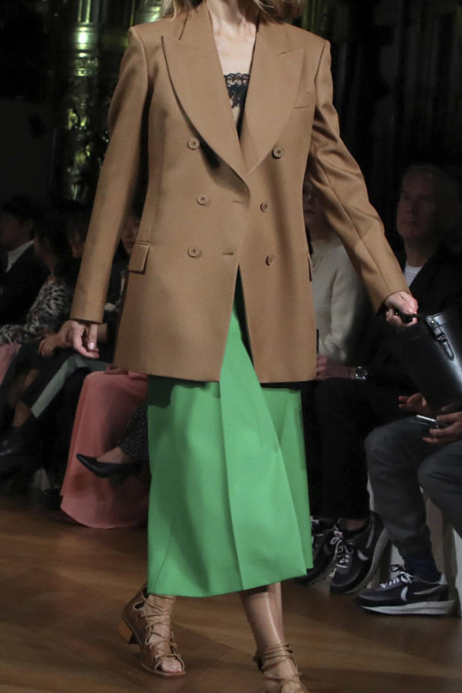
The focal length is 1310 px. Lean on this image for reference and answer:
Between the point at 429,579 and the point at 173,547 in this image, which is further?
the point at 429,579

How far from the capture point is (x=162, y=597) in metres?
2.84

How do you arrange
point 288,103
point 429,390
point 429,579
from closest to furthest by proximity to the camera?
point 288,103, point 429,390, point 429,579

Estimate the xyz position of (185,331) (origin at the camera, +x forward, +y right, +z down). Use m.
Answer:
(2.38, -0.08, -0.03)

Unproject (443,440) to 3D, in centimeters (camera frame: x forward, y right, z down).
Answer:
(361, 58, 26)

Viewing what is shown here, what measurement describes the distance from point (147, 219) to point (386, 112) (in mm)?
5361

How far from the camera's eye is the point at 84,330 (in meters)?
2.49

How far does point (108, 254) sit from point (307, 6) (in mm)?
5784

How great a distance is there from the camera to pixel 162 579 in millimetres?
2469

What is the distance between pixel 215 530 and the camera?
2.40 m

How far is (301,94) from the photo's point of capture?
2464 mm

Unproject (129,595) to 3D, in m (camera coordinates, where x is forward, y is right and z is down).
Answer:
(3.56, -0.27, 0.67)

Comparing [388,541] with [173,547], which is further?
[388,541]

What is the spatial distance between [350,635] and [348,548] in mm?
626

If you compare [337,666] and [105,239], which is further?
[337,666]

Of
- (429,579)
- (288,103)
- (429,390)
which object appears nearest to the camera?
(288,103)

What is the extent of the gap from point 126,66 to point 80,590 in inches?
64.2

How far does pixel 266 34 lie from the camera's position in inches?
98.3

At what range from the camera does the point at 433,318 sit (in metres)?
2.97

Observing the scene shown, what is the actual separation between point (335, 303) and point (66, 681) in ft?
6.40

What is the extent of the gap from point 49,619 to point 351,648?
2.39ft

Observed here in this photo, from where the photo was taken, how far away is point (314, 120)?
254 cm

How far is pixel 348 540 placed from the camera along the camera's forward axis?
12.9 feet
